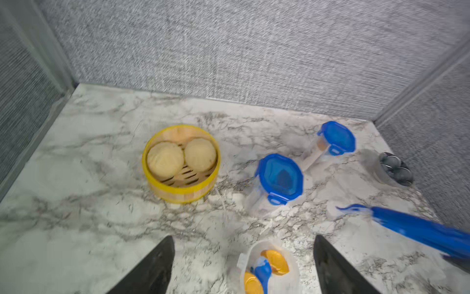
How far should the end effector advance along its axis to be level with the blue clip lid at 281,177 in centimetres? Leave out the unit.

17.5

how far left or right do the fingers have to go to be in line with the blue clip lid at 281,177
Report lengths in centimetres. Leave out the unit. Use signs: + is right.

7.3

